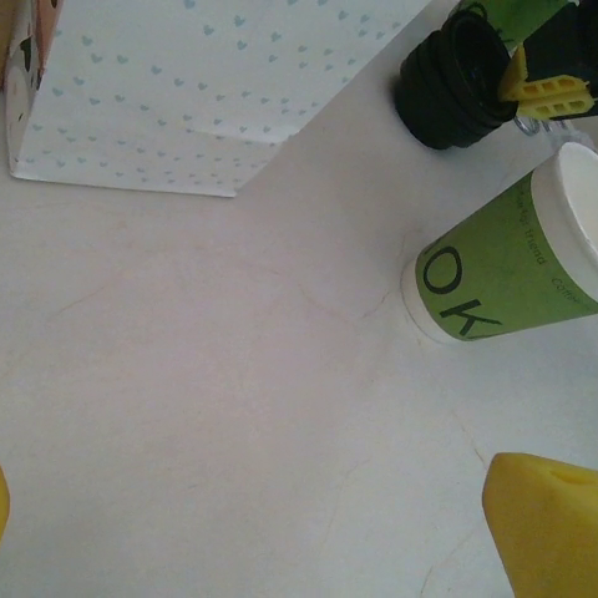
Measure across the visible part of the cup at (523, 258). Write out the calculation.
Actual size ≈ 7.0 cm
Edges: (485, 206), (568, 318)
Size in pixels = √((568 - 485)² + (318 - 206)²) = 139 px
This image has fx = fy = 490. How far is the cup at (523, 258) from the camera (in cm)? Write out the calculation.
Distance = focal length · actual size / size in pixels = 490 · 7.0 / 139 = 24.7 cm
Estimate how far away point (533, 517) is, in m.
0.08
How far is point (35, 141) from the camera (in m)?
0.19
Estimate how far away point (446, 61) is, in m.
0.35
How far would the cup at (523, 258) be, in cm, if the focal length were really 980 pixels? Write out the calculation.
Distance = focal length · actual size / size in pixels = 980 · 7.0 / 139 = 49.4 cm
